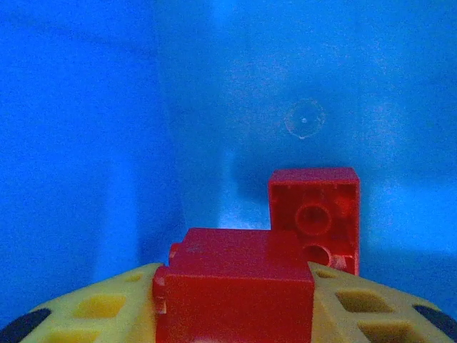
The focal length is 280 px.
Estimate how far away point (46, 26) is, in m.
0.076
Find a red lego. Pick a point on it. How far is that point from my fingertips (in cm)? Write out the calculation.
Where the fingertips would meet: at (229, 278), depth ≈ 9.3 cm
Red lego: at (315, 201), depth ≈ 10.5 cm
Forward = object depth − fingertip depth = 10.5 − 9.3 = 1.2 cm
Right of the fingertips ≈ 3.2 cm
Down from the fingertips ≈ -2.4 cm
Total distance = √(forward² + right² + down²) = √(1.2² + 3.2² + (-2.4)²) = 4.2 cm
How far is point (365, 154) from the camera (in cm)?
11.4
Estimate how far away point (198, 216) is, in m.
0.144
